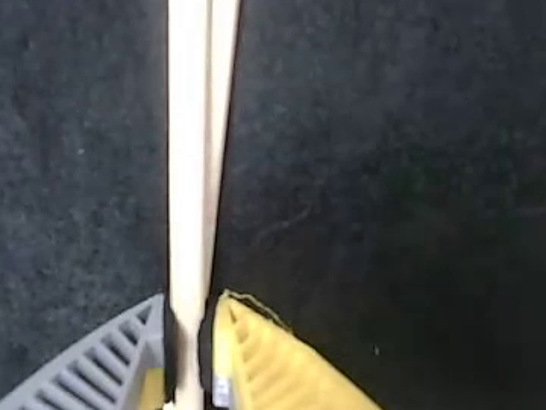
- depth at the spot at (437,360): 14 cm
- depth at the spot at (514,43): 13 cm
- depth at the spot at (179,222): 14 cm
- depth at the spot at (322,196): 13 cm
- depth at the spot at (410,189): 13 cm
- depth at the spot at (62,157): 14 cm
